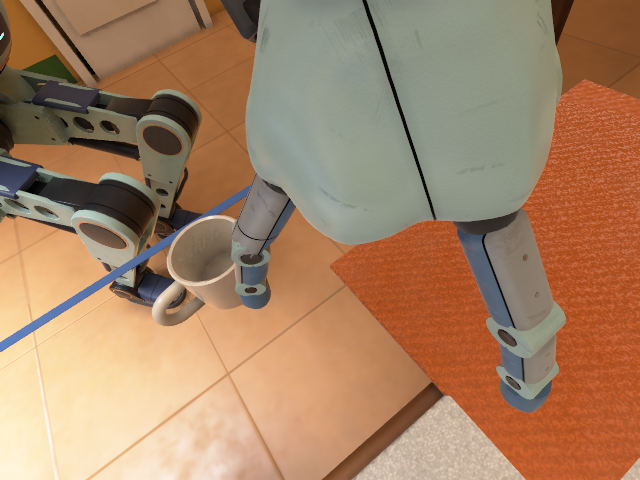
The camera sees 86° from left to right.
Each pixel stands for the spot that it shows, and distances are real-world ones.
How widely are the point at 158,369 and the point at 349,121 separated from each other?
0.818m

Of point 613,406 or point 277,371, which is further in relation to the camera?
point 277,371

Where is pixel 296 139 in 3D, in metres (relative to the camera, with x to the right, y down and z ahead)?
(-0.005, -0.023, 0.080)

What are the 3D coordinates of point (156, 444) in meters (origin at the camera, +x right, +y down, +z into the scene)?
(-0.314, 0.393, 0.661)

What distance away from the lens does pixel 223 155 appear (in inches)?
43.58

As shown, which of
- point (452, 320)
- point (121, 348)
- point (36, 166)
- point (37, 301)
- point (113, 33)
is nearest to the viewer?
point (452, 320)

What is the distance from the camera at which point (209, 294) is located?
0.290 metres

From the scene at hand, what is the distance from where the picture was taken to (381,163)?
7.7 cm

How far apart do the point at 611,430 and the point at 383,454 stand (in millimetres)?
146

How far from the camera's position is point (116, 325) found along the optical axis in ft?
2.703

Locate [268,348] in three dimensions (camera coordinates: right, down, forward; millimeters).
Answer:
(-109, 229, 727)

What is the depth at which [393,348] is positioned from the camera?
26.89 inches

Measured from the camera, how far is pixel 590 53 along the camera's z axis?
1071mm

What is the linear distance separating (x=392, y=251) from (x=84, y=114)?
2.006 ft

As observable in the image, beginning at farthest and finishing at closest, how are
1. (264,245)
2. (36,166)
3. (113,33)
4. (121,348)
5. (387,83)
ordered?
(113,33)
(121,348)
(36,166)
(264,245)
(387,83)

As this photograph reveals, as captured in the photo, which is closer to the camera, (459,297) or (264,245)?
(264,245)

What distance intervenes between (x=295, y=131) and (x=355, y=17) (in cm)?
2.6

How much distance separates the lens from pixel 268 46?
0.075m

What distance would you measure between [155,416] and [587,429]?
0.725 metres

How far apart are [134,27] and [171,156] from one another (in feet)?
4.152

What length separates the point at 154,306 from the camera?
281 millimetres

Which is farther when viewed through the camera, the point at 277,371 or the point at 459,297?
the point at 277,371

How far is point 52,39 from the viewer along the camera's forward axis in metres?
1.358
